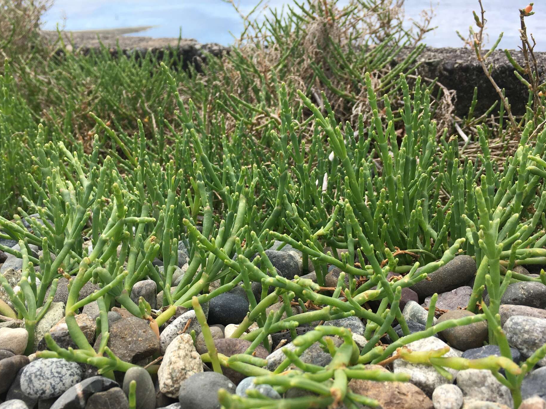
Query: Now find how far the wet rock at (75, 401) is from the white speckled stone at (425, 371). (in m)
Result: 0.18 meters.
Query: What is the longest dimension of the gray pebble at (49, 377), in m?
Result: 0.03 meters.
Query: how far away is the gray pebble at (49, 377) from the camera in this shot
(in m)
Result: 0.40 meters.
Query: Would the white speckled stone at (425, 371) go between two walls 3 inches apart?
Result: Yes.
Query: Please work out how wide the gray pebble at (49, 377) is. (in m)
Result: 0.02 meters.
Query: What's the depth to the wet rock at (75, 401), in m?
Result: 0.38 meters.
